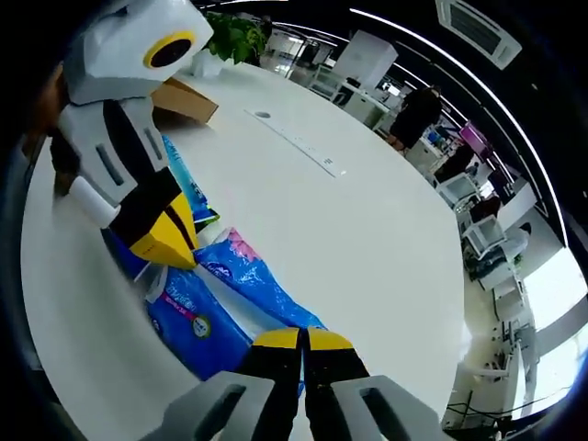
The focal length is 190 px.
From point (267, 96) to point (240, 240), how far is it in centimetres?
61.9

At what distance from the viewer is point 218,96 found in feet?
1.311

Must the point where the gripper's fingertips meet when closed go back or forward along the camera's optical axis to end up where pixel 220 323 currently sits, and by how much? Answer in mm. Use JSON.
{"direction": "back", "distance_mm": 22}

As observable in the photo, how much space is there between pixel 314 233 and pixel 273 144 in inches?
8.17

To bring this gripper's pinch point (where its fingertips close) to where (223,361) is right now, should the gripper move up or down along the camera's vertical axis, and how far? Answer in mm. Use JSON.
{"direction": "down", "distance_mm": 25}

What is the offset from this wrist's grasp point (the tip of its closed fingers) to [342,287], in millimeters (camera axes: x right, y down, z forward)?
(37, 6, 99)

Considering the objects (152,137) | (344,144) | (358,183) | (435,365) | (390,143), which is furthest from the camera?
(390,143)

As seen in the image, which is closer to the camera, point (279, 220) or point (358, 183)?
point (279, 220)

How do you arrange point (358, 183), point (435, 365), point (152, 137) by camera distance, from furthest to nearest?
point (358, 183) > point (435, 365) > point (152, 137)

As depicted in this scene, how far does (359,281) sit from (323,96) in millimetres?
3246

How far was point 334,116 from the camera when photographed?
66.0 centimetres

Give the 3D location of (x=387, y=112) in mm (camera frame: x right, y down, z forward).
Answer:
(1294, -1901, 2321)

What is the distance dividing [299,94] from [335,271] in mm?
810

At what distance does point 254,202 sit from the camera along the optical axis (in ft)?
0.801

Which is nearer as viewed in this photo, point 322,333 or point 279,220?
point 322,333

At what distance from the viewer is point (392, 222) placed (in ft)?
1.199

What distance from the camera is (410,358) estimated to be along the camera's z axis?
0.202 m

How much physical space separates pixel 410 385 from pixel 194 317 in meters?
0.276

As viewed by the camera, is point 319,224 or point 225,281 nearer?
point 225,281

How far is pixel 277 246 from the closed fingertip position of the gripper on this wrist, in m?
0.111

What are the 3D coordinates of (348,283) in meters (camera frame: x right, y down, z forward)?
(0.058, 0.059, 0.234)

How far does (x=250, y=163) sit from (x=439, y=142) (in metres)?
5.619

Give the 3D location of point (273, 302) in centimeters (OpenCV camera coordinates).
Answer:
(-1.9, 4.3, 12.2)

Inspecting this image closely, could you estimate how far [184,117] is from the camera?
29.3 centimetres

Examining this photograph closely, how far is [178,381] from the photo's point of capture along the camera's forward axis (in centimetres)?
10.3

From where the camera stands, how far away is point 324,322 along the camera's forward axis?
0.629ft

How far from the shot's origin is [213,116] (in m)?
0.330
